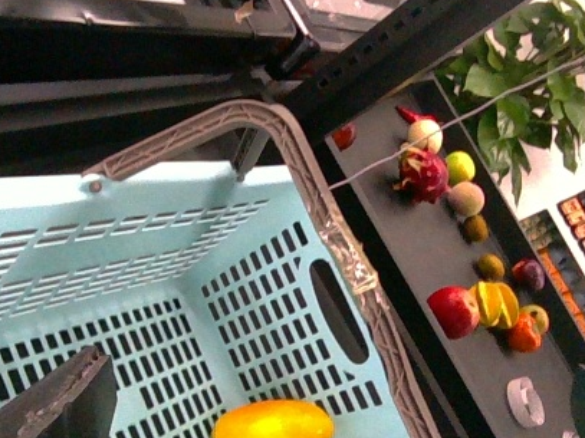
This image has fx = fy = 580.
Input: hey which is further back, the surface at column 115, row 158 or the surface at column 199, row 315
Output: the surface at column 199, row 315
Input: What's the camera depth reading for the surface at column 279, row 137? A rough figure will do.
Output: 34 cm
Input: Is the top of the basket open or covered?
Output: Open
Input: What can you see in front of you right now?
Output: A pale blue slotted basket with a brown rim holds a yellow-orange item, next to a dark surface scattered with assorted fruit and some green leaves.
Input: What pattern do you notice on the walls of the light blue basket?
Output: They are perforated with rows of small slots.
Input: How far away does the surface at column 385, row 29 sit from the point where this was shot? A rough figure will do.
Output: 79 cm
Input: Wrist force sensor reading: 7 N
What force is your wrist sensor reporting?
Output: 7 N
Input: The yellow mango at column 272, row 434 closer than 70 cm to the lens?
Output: yes
